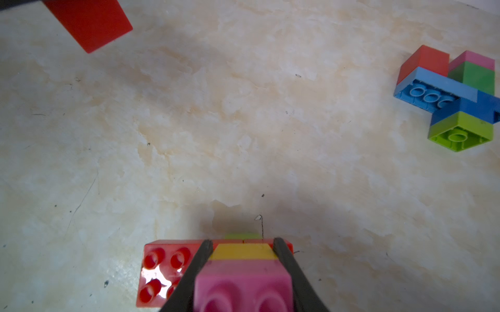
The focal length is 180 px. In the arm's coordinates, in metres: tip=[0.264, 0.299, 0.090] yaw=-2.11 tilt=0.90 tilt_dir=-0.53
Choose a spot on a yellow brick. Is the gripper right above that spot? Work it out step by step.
Yellow brick: at (228, 251)
Going straight down, the gripper lands at: (244, 249)
Error right in the image ≈ -0.007 m
Error up in the image ≈ 0.000 m
Image right, in the arm's axes = (cos(yaw), sin(yaw)) = (cos(-2.11), sin(-2.11)) = (-0.513, -0.858)
Image up, in the arm's axes = (-sin(yaw), cos(yaw)) = (0.858, -0.513)
Move = error right × image right + error up × image up = -0.007 × (-0.513, -0.858) + 0.000 × (0.858, -0.513) = (0.004, 0.006) m
New position = tip + move = (0.264, 0.299) + (0.004, 0.006) = (0.268, 0.305) m
Length of the move = √(0.004² + 0.006²) = 0.007 m
Lined up (within 0.02 m)? 0.007 < 0.02, so yes
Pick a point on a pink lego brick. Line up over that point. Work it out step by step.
Pink lego brick: at (235, 285)
Going straight down, the gripper lands at: (244, 249)
Error right in the image ≈ -0.003 m
Error up in the image ≈ -0.007 m
Image right, in the arm's axes = (cos(yaw), sin(yaw)) = (cos(-2.11), sin(-2.11)) = (-0.513, -0.858)
Image up, in the arm's axes = (-sin(yaw), cos(yaw)) = (0.858, -0.513)
Move = error right × image right + error up × image up = -0.003 × (-0.513, -0.858) + (-0.007) × (0.858, -0.513) = (-0.004, 0.006) m
New position = tip + move = (0.264, 0.299) + (-0.004, 0.006) = (0.260, 0.305) m
Length of the move = √((-0.004)² + 0.006²) = 0.007 m
Already lined up (within 0.02 m)? 0.007 < 0.02, so yes
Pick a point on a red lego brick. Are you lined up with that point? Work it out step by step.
Red lego brick: at (96, 22)
Going straight down, the gripper lands at: (244, 249)
Error right in the image ≈ -0.087 m
Error up in the image ≈ 0.111 m
Image right, in the arm's axes = (cos(yaw), sin(yaw)) = (cos(-2.11), sin(-2.11)) = (-0.513, -0.858)
Image up, in the arm's axes = (-sin(yaw), cos(yaw)) = (0.858, -0.513)
Move = error right × image right + error up × image up = -0.087 × (-0.513, -0.858) + 0.111 × (0.858, -0.513) = (0.140, 0.018) m
New position = tip + move = (0.264, 0.299) + (0.140, 0.018) = (0.404, 0.317) m
Length of the move = √(0.140² + 0.018²) = 0.141 m
Lined up (within 0.02 m)? 0.141 ≥ 0.02, so no
